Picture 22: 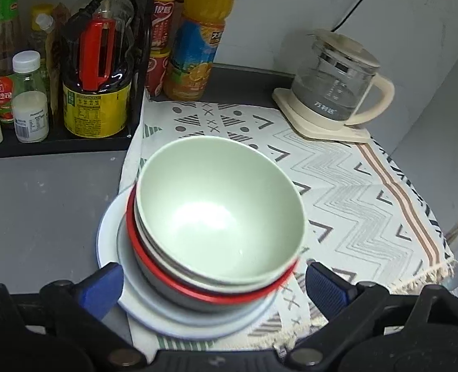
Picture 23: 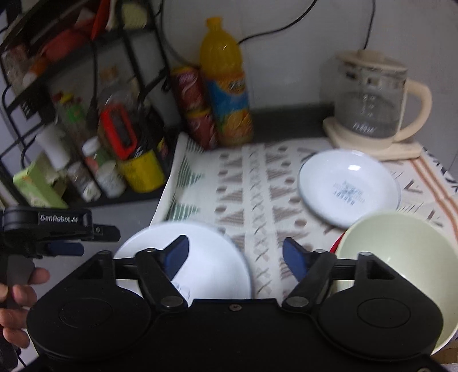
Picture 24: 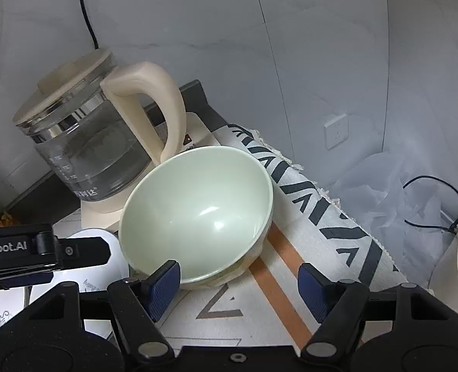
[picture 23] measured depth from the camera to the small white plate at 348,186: 13.0in.
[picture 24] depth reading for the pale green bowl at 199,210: 12.9in.
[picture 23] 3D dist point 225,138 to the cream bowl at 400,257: 15.6in.
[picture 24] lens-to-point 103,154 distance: 11.8in.
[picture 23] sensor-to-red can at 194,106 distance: 16.5in.
